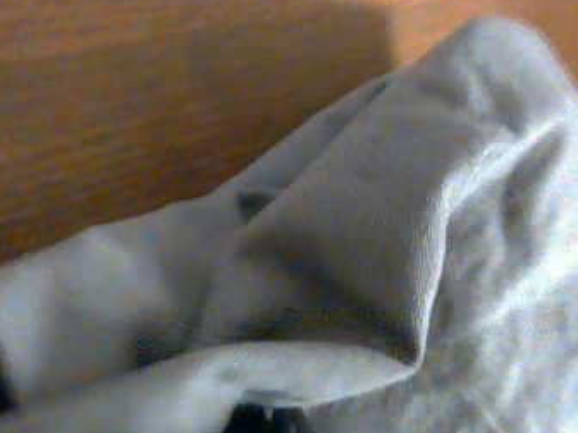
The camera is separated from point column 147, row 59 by 11.3 cm.
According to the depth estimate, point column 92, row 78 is 10.5 cm from the camera.
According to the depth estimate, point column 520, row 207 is 17.0 cm from the camera.
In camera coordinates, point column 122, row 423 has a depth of 8.1 cm.
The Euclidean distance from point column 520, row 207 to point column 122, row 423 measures 13.4 cm.
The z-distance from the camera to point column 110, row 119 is 10.8 cm.
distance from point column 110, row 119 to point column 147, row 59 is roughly 1.5 cm
